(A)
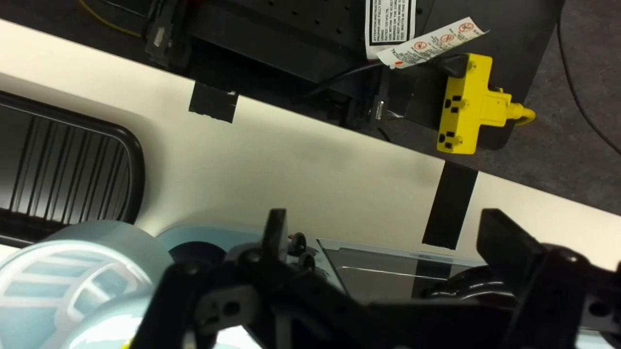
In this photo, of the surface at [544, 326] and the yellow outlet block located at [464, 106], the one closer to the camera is the surface at [544, 326].
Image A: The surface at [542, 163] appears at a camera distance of 1300 mm.
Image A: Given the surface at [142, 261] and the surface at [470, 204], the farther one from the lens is the surface at [470, 204].
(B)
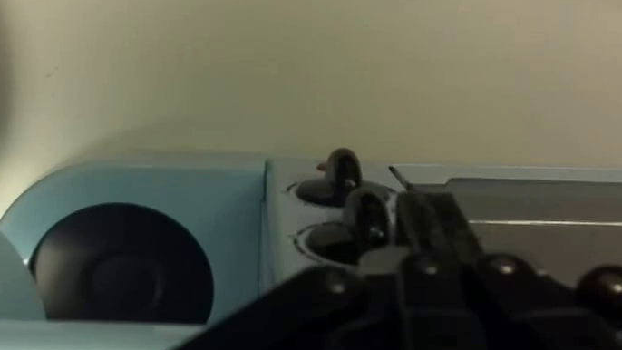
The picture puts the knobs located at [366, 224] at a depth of 204 mm.
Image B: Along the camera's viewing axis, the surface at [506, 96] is 346 mm out.
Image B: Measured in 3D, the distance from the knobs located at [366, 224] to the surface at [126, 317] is 175 mm.
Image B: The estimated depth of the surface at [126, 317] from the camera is 330 mm.
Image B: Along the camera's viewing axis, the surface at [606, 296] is 118 mm out.
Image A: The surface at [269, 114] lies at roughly 423 mm from the camera.
